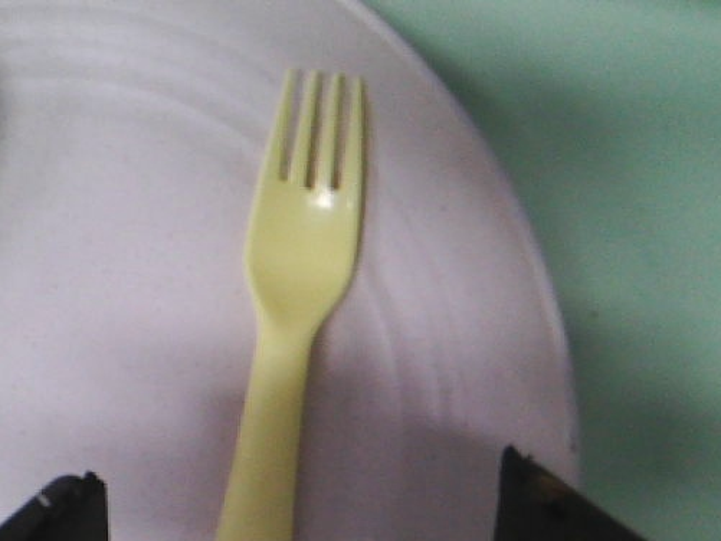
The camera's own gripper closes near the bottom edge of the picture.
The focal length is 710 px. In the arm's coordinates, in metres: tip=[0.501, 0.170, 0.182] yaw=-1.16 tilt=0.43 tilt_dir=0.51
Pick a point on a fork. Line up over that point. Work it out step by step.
Fork: at (285, 390)
Going straight down, the gripper lands at: (308, 477)
Error right in the picture ≈ -0.004 m
Error up in the picture ≈ 0.020 m
Picture right, in the arm's axes = (cos(yaw), sin(yaw)) = (cos(-1.16), sin(-1.16)) = (0.399, -0.917)
Picture up, in the arm's axes = (-sin(yaw), cos(yaw)) = (0.917, 0.399)
Move = error right · picture right + error up · picture up = -0.004 · (0.399, -0.917) + 0.020 · (0.917, 0.399) = (0.017, 0.012) m
Target = tip + move = (0.501, 0.170) + (0.017, 0.012) = (0.518, 0.182) m
Distance to move = √(0.017² + 0.012²) = 0.021 m
Lined up to begin with (within 0.02 m)? 0.021 ≥ 0.02, so no
